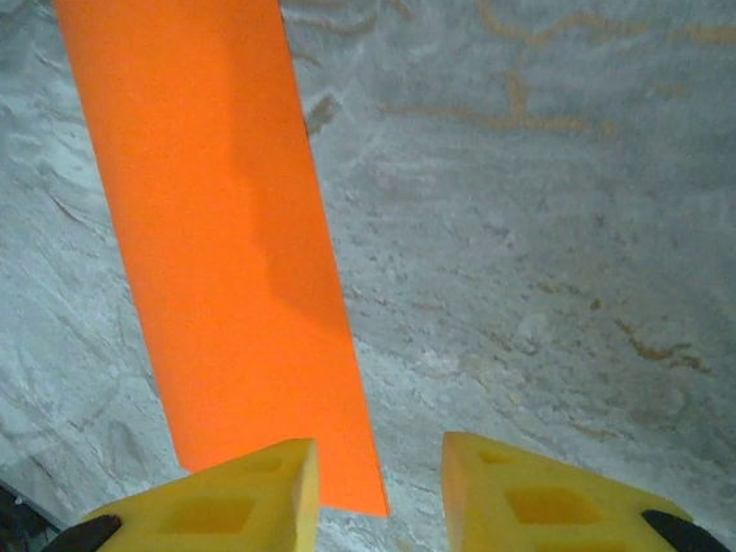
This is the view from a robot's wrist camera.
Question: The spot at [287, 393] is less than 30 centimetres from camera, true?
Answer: yep

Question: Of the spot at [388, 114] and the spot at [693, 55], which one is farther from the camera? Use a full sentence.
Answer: Between the spot at [693, 55] and the spot at [388, 114], the more distant from the lens is the spot at [388, 114].

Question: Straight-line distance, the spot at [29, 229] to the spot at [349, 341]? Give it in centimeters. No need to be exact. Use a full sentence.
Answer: Measured in 3D, the distance from the spot at [29, 229] to the spot at [349, 341] is 19 centimetres.

